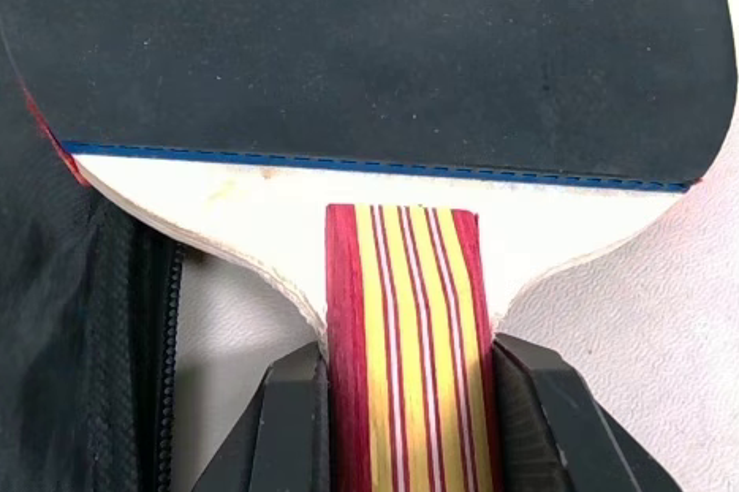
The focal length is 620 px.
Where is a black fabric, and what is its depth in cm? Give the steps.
Pixel: (565, 49)
Opposite edges: (13, 55), (733, 55)
Size in the image = 733 - 13 = 720 px
Physical size ≈ 13.8 cm
Distance = focal length × physical size / size in the image = 620 × 13.8 / 720 = 11.9 cm
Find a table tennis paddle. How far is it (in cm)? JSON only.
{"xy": [274, 90], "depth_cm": 10.8}
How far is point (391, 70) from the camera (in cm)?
11.4
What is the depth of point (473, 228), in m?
0.10
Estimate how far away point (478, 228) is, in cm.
10.6
